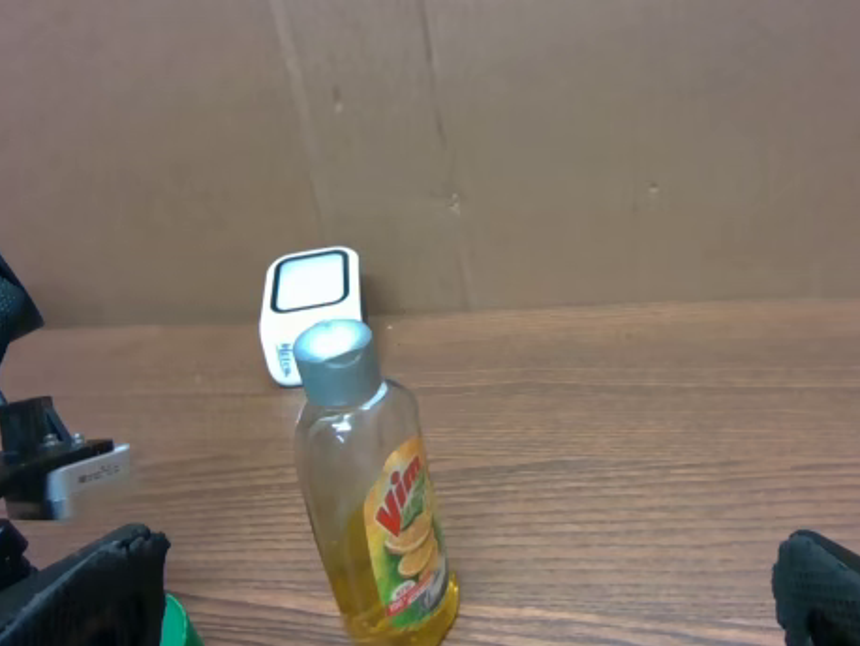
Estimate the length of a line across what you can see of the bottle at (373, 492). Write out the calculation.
True span: about 5.2 cm
Edges: (307, 508), (429, 480)
Span in the image = sqrt((429 - 307)^2 + (508 - 480)^2) = 125 px
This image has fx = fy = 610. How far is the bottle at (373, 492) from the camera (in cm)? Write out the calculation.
Distance = focal length * true span / span in the image = 610 * 5.2 / 125 = 25.4 cm
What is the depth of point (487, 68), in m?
0.548
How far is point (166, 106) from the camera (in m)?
0.631
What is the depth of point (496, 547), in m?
0.344
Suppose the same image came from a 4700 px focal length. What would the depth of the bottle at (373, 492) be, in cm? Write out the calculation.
Distance = focal length * true span / span in the image = 4700 * 5.2 / 125 = 195.5 cm
